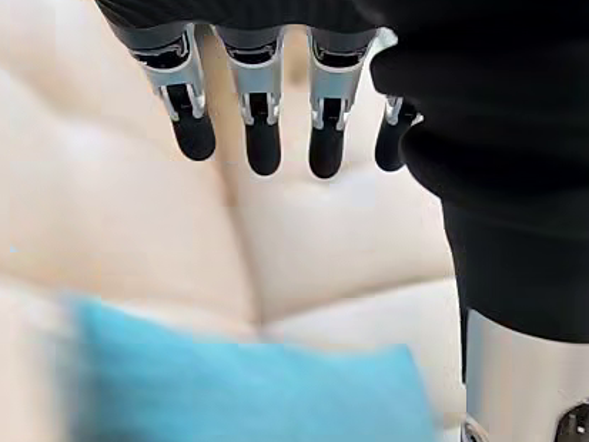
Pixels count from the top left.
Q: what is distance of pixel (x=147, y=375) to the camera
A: around 9.7 inches
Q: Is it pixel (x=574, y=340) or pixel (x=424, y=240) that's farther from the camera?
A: pixel (x=424, y=240)
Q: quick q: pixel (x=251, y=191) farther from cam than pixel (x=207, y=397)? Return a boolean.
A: true
